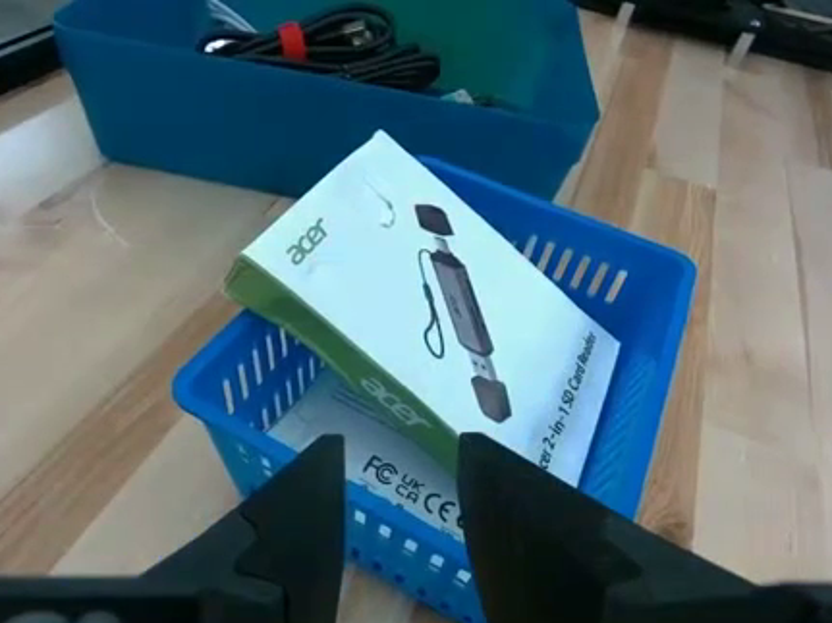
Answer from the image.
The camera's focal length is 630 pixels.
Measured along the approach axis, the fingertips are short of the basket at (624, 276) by 13 centimeters.
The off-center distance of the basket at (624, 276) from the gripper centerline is 9 centimeters right.
